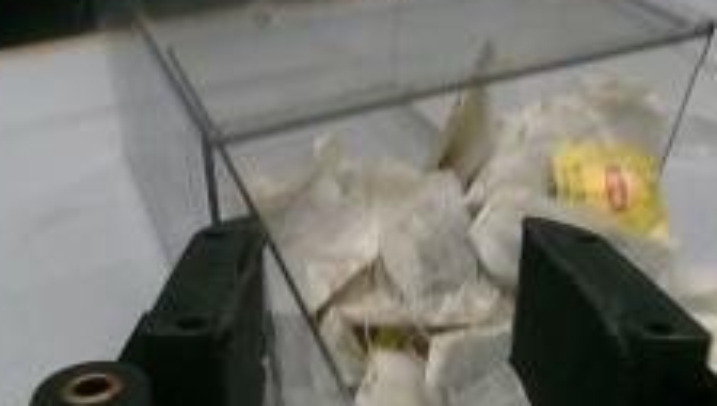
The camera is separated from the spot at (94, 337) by 9.9 inches.
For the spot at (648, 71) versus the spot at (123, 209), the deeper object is the spot at (123, 209).
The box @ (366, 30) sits 15.0 inches from the camera.
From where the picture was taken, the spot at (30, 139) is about 14.2 inches away.
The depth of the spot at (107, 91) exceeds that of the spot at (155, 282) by 5.0 inches.
